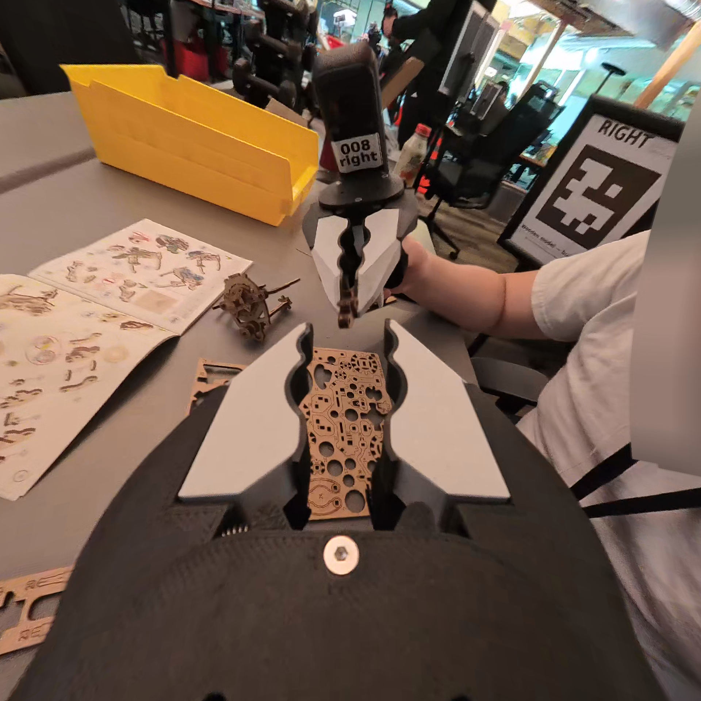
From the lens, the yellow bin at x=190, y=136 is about 0.38 meters away.
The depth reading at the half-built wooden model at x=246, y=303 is 0.28 meters.
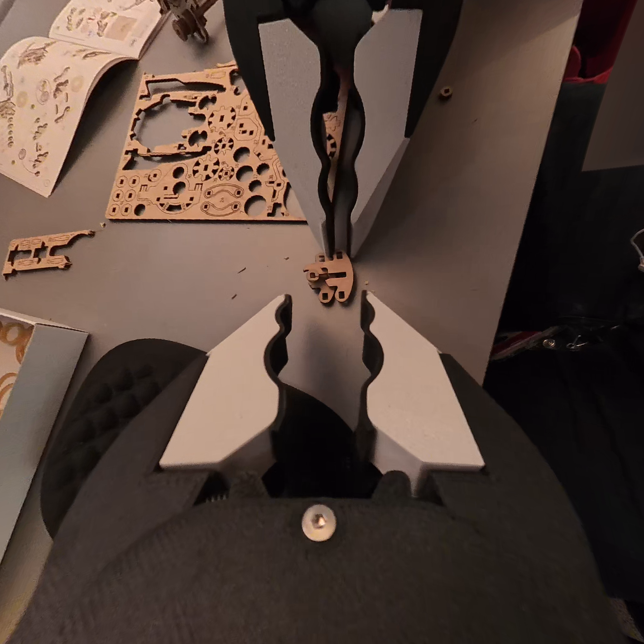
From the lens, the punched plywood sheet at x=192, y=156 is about 0.22 meters away.
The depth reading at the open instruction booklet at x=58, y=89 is 0.26 meters.
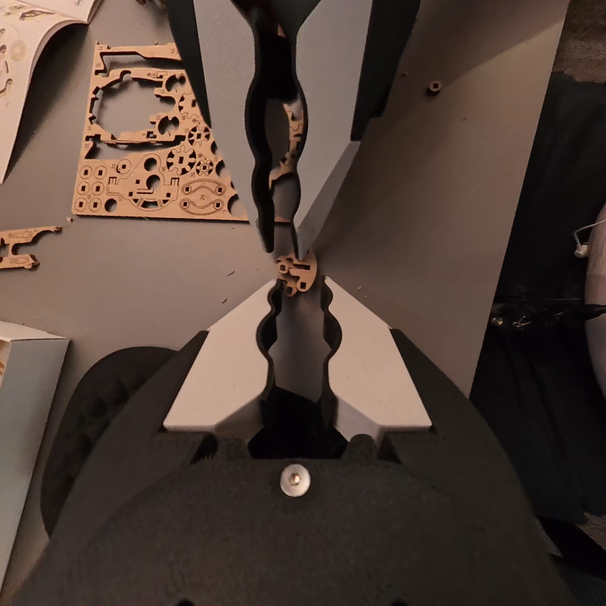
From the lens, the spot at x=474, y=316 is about 0.14 meters away.
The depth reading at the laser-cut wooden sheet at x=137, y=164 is 0.18 meters.
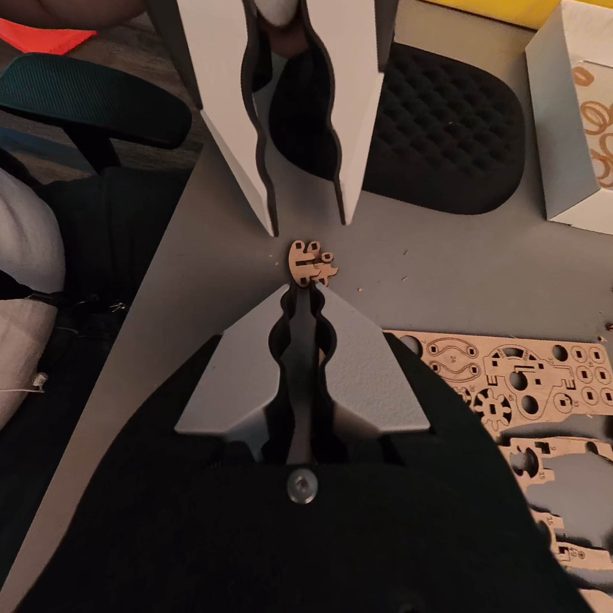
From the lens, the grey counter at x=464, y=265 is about 0.17 meters away.
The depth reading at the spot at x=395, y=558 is 0.04 meters.
